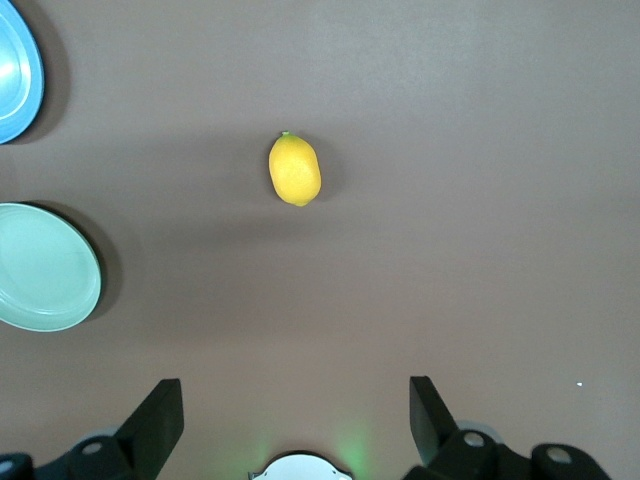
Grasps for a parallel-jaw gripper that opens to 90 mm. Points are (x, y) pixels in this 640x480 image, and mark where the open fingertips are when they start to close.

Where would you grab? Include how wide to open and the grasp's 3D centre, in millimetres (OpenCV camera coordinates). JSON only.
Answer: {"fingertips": [[264, 176], [326, 162]], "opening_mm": 80, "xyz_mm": [-34, -89, 480]}

